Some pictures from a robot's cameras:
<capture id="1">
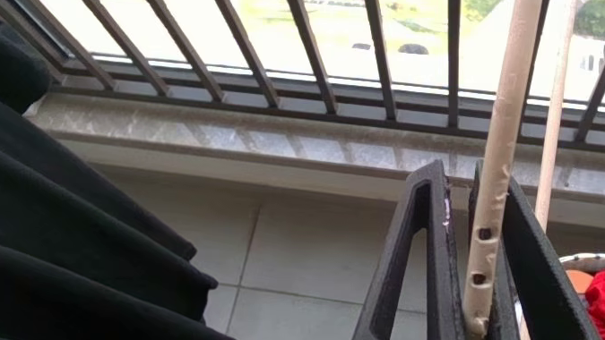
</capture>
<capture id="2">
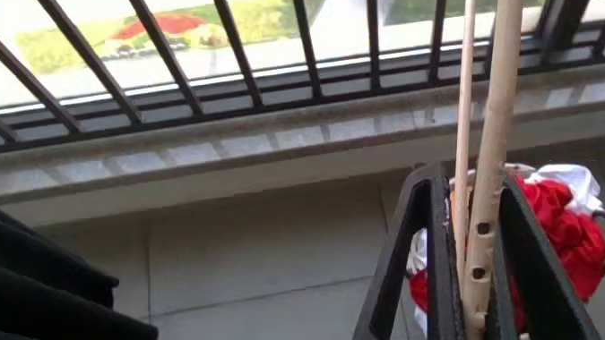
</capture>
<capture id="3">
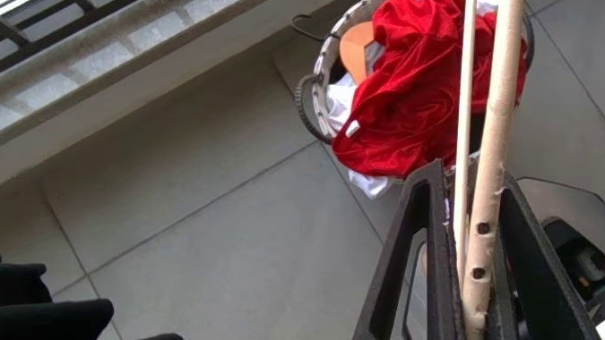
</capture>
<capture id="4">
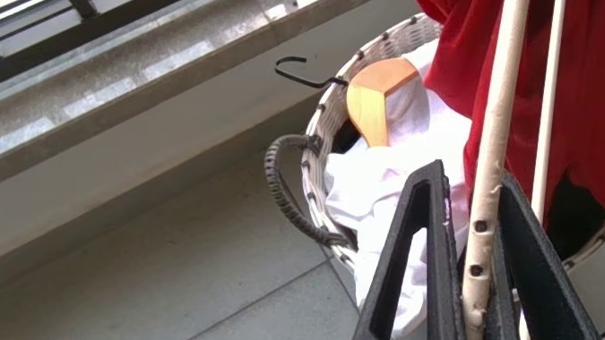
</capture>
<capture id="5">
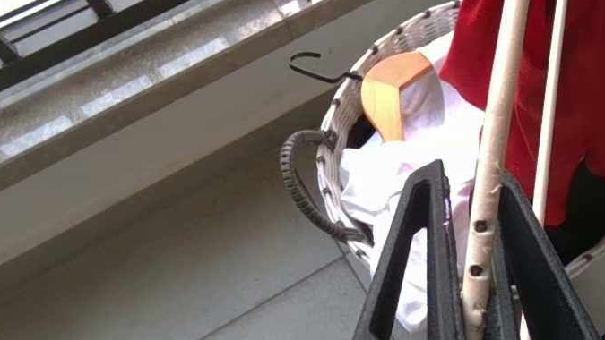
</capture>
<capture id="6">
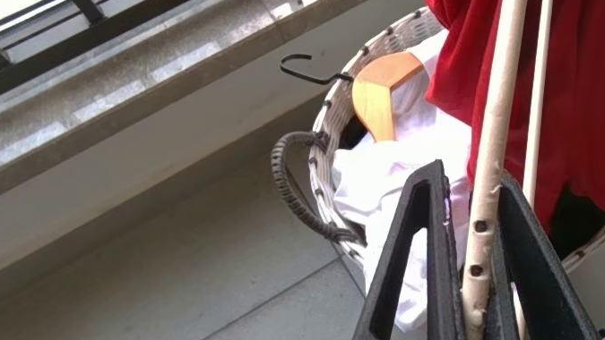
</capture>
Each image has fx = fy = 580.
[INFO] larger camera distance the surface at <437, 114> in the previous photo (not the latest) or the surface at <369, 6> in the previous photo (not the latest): The surface at <369, 6> in the previous photo (not the latest)
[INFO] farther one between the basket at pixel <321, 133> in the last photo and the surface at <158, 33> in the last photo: The surface at <158, 33> in the last photo
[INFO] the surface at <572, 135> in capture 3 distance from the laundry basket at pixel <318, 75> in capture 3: 2ft
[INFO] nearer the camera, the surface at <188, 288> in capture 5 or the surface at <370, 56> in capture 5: The surface at <370, 56> in capture 5
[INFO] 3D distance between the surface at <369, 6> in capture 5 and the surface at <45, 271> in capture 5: 2ft
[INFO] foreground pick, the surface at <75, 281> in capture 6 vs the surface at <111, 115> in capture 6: The surface at <111, 115> in capture 6
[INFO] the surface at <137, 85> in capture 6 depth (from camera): 3ft
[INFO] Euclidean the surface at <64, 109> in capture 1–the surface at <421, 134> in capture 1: 3ft
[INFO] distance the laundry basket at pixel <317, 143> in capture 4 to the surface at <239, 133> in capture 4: 1ft
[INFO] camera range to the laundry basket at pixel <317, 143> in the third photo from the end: 2ft
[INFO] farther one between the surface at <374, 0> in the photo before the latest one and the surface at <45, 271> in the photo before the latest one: The surface at <45, 271> in the photo before the latest one
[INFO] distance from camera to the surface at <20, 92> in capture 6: 3ft
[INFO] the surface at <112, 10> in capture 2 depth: 4ft
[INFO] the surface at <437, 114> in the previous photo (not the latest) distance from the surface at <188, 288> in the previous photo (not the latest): 2ft
